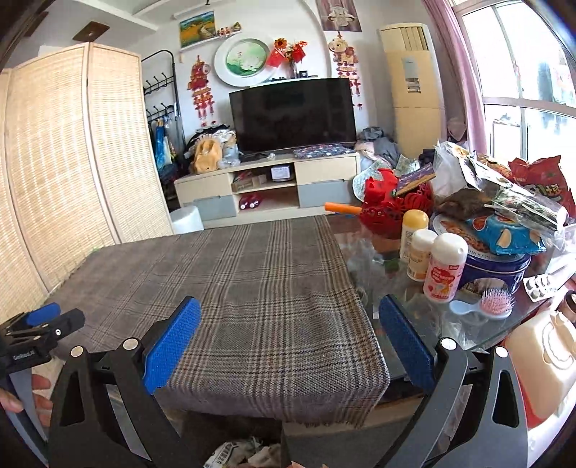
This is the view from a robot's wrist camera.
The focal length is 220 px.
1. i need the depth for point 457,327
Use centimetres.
Approx. 24 centimetres
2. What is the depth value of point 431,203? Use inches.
Approx. 16 inches
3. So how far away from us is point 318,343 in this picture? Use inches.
Approx. 11 inches
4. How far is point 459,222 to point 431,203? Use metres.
Approx. 0.08 metres
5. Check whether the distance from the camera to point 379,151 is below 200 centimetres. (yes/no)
Yes
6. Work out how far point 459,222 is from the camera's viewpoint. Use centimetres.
Approx. 37 centimetres
